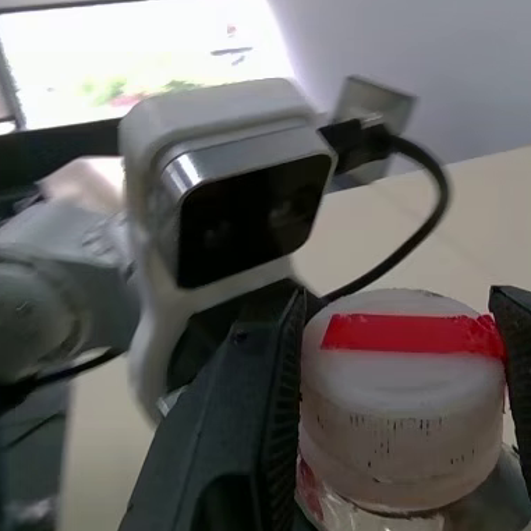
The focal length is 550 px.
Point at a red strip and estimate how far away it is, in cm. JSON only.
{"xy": [422, 335], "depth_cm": 9.4}
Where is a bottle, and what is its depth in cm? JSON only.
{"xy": [410, 482], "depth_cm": 9.3}
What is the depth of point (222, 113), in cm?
13.4
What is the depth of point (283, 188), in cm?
14.0
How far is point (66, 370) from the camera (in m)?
0.26
